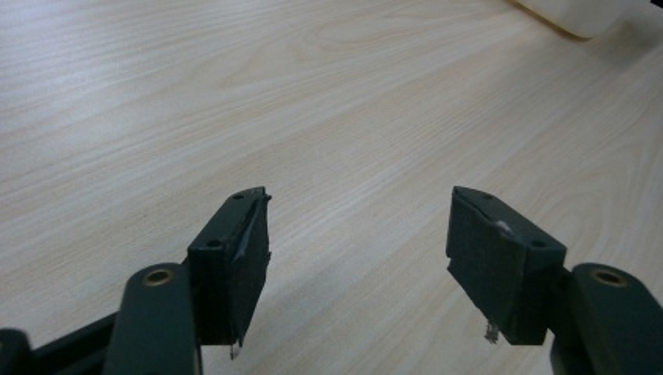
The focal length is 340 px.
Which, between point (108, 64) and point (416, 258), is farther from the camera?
point (108, 64)

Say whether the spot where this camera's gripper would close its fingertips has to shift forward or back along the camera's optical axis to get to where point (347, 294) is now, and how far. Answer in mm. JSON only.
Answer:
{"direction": "forward", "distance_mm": 22}

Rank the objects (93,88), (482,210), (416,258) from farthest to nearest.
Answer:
1. (93,88)
2. (416,258)
3. (482,210)

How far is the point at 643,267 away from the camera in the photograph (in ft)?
0.551

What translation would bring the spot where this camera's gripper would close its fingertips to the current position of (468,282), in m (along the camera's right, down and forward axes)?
(0.026, 0.019, -0.023)

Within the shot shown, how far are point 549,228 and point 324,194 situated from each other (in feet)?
0.385

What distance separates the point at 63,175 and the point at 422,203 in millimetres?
163

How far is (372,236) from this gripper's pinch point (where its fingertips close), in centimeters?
4.4

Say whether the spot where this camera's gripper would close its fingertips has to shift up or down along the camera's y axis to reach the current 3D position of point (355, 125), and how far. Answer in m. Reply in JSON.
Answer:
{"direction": "up", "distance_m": 0.042}

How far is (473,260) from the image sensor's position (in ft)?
0.285

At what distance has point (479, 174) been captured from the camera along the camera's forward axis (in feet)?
0.618

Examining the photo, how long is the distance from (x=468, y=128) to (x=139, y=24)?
218 mm

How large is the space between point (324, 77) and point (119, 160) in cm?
12.5

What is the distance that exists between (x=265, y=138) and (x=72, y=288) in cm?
10.2

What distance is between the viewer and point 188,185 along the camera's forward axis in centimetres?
15.2

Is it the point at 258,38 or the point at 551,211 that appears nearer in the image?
the point at 551,211

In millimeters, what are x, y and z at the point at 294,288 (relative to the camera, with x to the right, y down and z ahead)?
(-14, 40, 133)

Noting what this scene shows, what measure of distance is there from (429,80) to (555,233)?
12.5cm

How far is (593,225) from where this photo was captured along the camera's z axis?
7.08 inches

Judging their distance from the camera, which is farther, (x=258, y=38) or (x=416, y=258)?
(x=258, y=38)

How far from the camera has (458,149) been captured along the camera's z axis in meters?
0.198

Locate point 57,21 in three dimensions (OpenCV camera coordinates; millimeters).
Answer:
(-163, -99, 201)

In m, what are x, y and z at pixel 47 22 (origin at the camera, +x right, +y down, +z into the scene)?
(-0.167, -0.097, 0.198)

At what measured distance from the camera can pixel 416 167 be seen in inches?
7.20

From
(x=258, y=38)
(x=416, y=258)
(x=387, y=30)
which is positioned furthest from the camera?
(x=387, y=30)

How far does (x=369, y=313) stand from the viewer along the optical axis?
132 mm

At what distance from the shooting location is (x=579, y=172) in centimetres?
20.3
